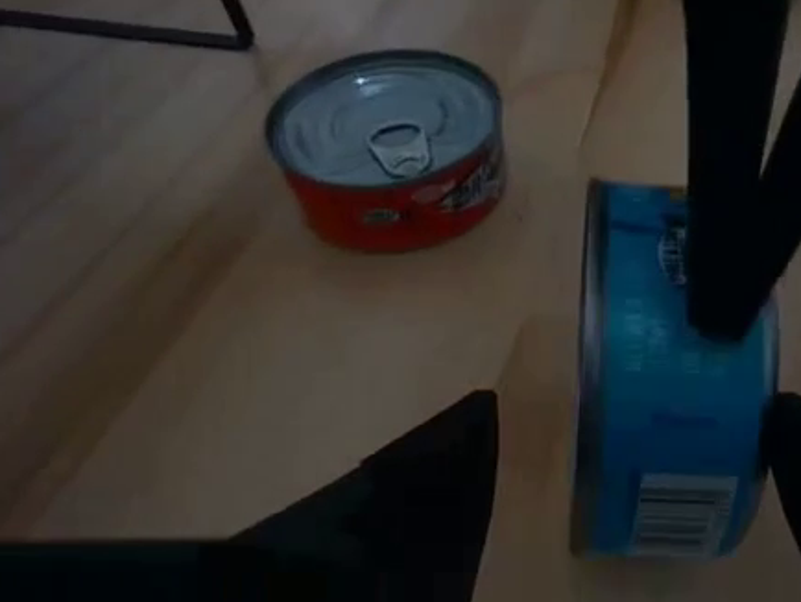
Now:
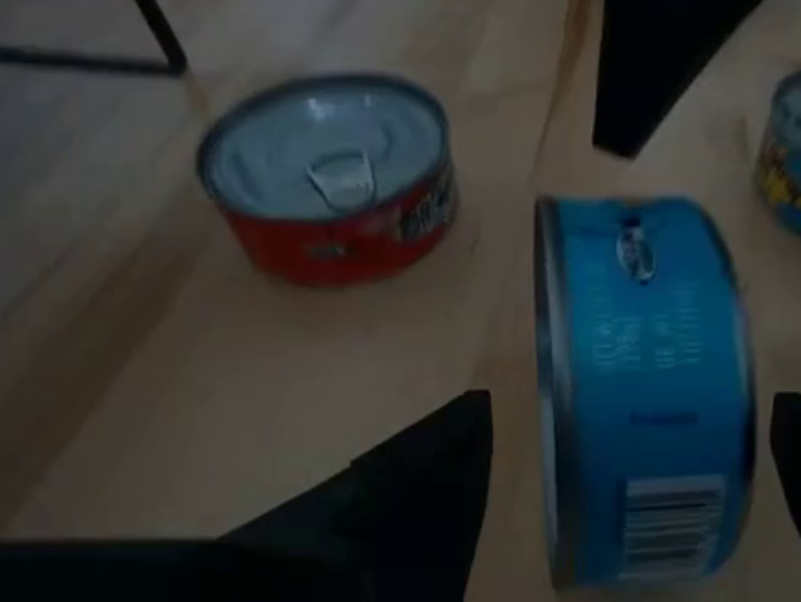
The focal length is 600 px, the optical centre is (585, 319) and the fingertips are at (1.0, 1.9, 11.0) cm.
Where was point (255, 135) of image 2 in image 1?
[319, 107]
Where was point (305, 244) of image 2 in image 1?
[362, 211]
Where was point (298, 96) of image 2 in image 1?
[360, 72]
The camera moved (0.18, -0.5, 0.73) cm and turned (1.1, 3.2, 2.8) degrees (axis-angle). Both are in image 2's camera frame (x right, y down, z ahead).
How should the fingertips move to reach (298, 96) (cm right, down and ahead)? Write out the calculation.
In image 1: (360, 72)
Lens distortion: small, but the shift is too small to rely on once the turn is undone
Estimated depth ≈ 22.4 cm
Right of the camera = (x - centre x) × depth / focal length = (298 - 585) × 22.4 / 600 = -10.7 cm
Down from the camera = (y - centre y) × depth / focal length = (96 - 319) × 22.4 / 600 = -8.3 cm
From the fingertips = (right, down, depth) - fingertips = (-10.7, -8.3, 22.4) - (1.0, 1.9, 11.0) = (-11.7, -10.2, 11.4) cm
If I closed now, would that point be between the fingertips? no
